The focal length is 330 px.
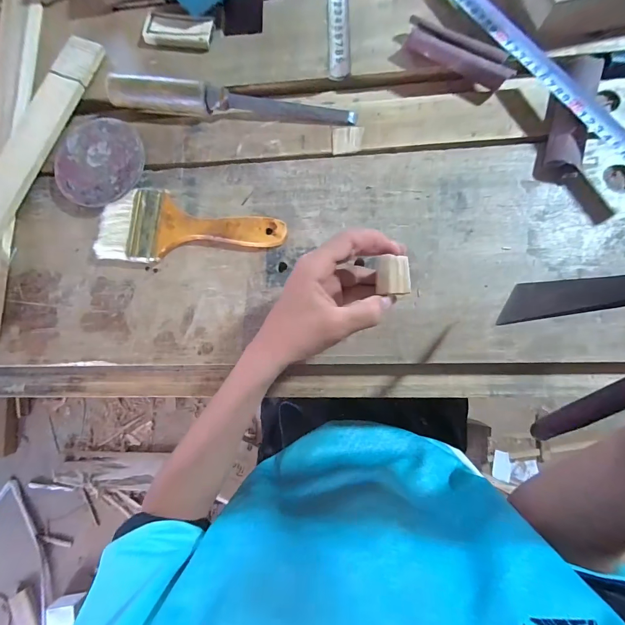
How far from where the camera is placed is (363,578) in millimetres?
190

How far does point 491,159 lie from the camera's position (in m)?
0.31

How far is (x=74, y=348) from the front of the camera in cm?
32.4

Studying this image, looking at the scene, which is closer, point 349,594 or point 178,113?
point 349,594

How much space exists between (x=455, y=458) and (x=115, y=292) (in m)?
0.39

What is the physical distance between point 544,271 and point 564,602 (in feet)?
0.77

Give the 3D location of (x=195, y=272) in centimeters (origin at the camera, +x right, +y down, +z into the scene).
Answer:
(-11.5, -3.9, 32.4)

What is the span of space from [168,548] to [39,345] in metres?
0.23

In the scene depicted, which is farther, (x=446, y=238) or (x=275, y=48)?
(x=275, y=48)

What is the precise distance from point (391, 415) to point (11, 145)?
57.0 cm

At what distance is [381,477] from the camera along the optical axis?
29.5 centimetres

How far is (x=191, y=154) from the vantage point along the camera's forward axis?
34.4 cm

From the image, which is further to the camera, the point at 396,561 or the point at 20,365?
the point at 20,365

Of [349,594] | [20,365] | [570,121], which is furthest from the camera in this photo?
[20,365]

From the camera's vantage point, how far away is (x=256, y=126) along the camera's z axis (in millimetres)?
344

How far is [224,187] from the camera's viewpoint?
336mm

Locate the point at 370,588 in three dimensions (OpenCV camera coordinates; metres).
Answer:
(0.032, 0.153, 0.183)

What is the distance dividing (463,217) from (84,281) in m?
0.38

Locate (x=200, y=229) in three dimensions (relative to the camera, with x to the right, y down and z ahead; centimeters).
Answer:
(-10.9, -8.0, 32.0)

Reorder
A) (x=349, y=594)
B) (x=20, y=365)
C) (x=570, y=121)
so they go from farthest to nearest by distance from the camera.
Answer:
(x=20, y=365)
(x=570, y=121)
(x=349, y=594)

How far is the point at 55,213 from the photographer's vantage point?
0.35 meters

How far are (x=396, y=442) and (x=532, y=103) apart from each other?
358mm

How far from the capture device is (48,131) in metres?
0.35
